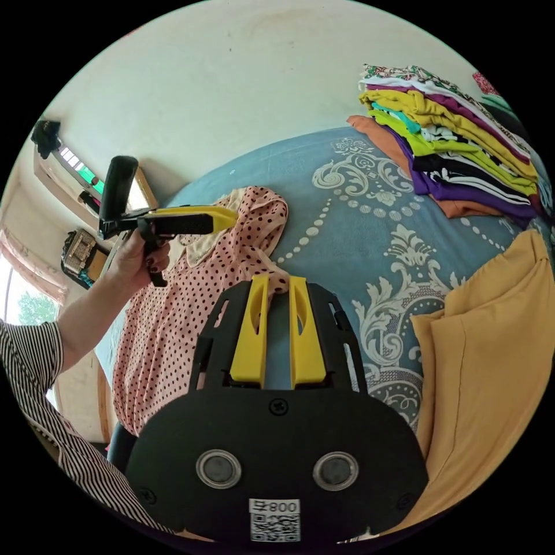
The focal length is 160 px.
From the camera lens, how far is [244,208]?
0.302 metres

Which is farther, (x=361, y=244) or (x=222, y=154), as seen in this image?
(x=222, y=154)

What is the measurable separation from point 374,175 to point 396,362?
31.5 cm

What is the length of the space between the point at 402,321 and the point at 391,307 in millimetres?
20

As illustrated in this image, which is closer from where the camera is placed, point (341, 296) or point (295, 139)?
point (341, 296)

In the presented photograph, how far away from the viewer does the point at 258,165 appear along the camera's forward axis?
41.7 cm

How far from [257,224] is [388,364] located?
27.1 centimetres

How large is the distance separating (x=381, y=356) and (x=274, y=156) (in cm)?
54.1

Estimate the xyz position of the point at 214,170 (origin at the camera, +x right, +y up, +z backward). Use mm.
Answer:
(-279, 475, -566)

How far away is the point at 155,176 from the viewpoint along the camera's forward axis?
606 mm

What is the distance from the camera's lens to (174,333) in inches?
10.38

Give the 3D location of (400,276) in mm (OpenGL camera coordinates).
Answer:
(144, 6, -161)

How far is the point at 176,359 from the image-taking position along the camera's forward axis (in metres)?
0.239

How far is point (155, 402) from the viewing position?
0.713 feet

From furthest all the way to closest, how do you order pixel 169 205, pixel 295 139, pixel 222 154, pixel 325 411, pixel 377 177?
pixel 169 205 → pixel 222 154 → pixel 295 139 → pixel 377 177 → pixel 325 411

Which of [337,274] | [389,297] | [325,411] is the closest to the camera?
[325,411]

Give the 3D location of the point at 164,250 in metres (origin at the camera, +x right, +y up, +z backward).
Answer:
(-0.162, 0.045, -0.192)

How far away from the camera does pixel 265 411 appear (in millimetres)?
43

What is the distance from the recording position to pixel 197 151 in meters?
0.510

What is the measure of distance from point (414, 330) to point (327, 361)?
0.124 metres

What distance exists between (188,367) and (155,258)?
0.584 feet

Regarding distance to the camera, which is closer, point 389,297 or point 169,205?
point 389,297

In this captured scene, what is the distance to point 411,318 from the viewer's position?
5.04 inches
